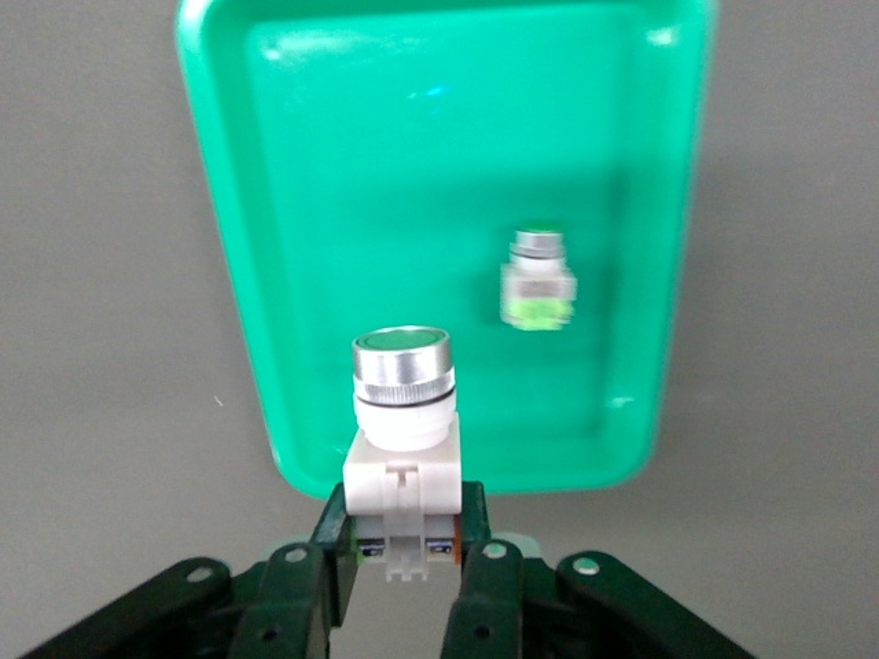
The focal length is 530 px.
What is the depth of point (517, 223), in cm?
33.0
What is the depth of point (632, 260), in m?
0.328
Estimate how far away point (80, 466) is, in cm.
41.0
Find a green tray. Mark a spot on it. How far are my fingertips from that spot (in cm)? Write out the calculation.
Where the fingertips would meet: at (410, 536), depth ~ 16.4 cm
Green tray: at (382, 137), depth ~ 30.7 cm
Forward = object depth - fingertip depth = 30.7 - 16.4 = 14.3 cm
Right of the fingertips ~ -2.5 cm
Down from the fingertips ~ -17.6 cm
Straight-line distance = sqrt(forward**2 + right**2 + down**2) = sqrt(14.3**2 + (-2.5)**2 + (-17.6)**2) = 22.8 cm
